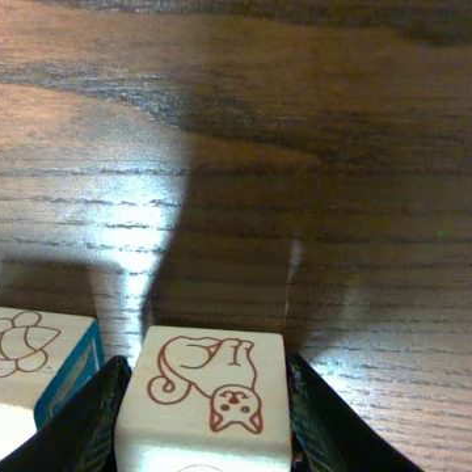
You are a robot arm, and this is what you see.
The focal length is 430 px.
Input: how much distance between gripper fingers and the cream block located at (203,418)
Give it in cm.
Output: 2.2
